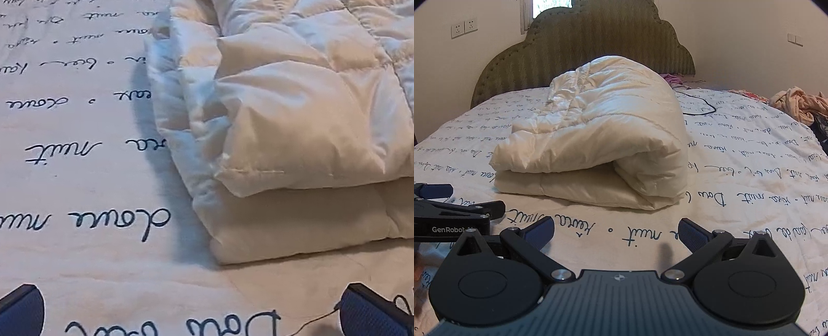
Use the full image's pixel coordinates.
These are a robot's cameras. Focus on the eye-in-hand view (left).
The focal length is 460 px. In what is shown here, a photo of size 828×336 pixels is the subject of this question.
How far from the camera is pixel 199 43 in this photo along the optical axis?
0.851 feet

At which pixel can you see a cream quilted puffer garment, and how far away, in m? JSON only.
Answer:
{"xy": [370, 90], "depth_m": 0.187}

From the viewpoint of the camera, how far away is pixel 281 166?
0.17m

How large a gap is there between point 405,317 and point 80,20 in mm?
458

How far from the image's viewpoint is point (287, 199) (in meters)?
0.18

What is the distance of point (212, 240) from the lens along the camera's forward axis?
185 mm

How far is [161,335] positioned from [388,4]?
203mm

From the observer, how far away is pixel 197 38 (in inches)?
10.44

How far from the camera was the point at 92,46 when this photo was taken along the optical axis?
403 millimetres

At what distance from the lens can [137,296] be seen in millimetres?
176

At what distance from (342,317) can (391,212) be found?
0.07 meters

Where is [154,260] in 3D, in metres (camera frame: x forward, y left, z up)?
(0.193, 0.022, -0.039)

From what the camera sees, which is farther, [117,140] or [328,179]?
[117,140]

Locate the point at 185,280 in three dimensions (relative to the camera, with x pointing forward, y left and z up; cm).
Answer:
(18.3, 0.9, -4.5)

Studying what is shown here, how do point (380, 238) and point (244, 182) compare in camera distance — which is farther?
point (380, 238)

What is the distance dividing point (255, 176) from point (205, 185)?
0.03 metres

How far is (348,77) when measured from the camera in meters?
0.19

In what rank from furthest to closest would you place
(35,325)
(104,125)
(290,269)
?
(104,125) > (290,269) > (35,325)
